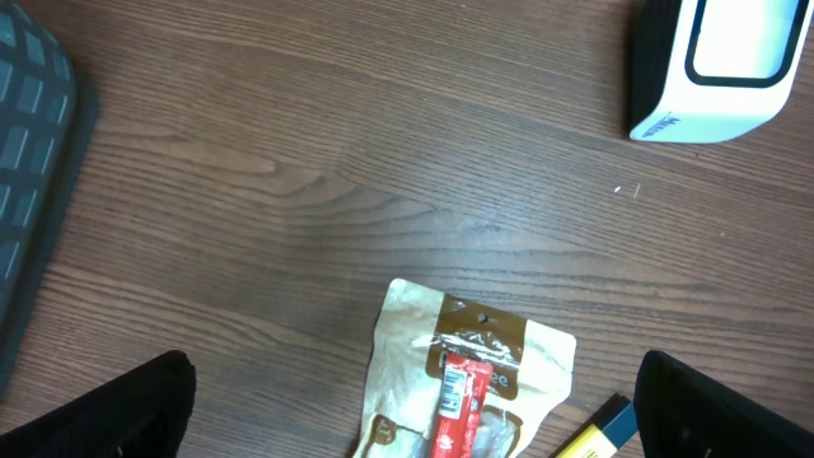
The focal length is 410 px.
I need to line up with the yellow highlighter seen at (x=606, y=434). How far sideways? 150 mm to the right
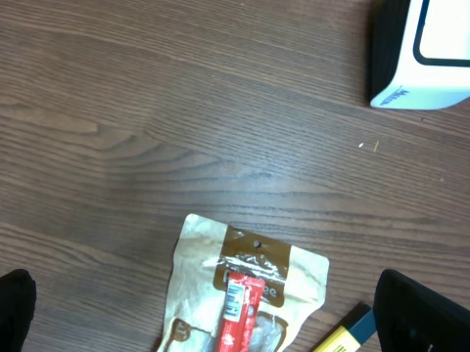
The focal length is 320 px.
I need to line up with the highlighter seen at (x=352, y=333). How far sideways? 150 mm to the right
